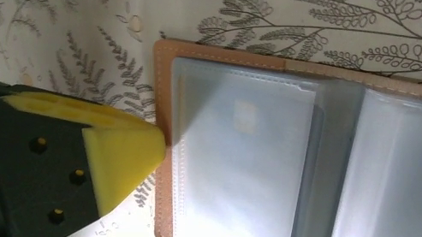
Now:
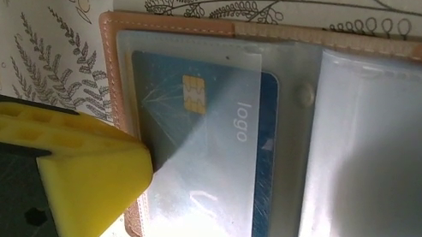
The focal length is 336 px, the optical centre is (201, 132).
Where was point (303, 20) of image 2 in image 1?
[345, 45]
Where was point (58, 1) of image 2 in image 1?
[109, 21]
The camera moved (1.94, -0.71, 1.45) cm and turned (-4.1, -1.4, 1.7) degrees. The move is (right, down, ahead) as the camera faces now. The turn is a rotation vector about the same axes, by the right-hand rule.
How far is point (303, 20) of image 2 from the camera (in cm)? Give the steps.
Match in image 1: (345, 45)
Lens distortion: small
Corrected for the turn = (345, 45) rotated by (4.1, 1.4, -1.7) degrees = (355, 13)
Disparity in x = 355 - 303 = 52 px
Pixels from centre = 355 - 201 = 154 px
Depth = (focal length × move right - pixels from centre × move ahead) / disparity = (336 × 1.94 - 154 × 1.45) / 52 = (651.84 - 223.3) / 52 = 428.54 / 52 = 8.2 cm
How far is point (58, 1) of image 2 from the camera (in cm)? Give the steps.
Match in image 1: (109, 21)
Lens distortion: small
Corrected for the turn = (109, 21) rotated by (4.1, 1.4, -1.7) degrees = (112, -3)
Disparity in x = 112 - 58 = 54 px
Pixels from centre = 112 - 201 = -89 px
Depth = (focal length × move right - pixels from centre × move ahead) / disparity = (336 × 1.94 - (-89) × 1.45) / 54 = (651.84 - (-129.05)) / 54 = 780.89 / 54 = 14.5 cm
